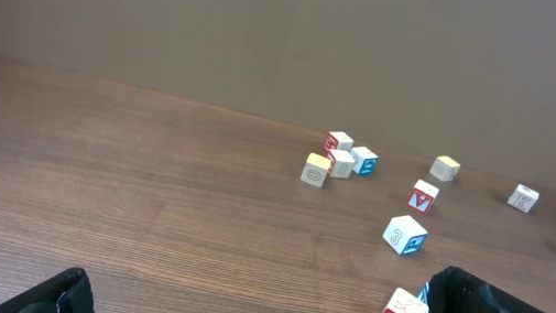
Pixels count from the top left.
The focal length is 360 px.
Q: If you convert top-origin pixel y to y-up coordinates using y' = height - y, which has the smaller y', the plain white cube at (404, 235) or the yellow-sided cube at (318, 163)?
A: the yellow-sided cube
B: the plain white cube
A: B
Q: Suppose the picture is rotated 270 degrees counterclockwise. Is the plain white cube at (404, 235) then in the top or bottom half?
A: top
B: bottom
A: B
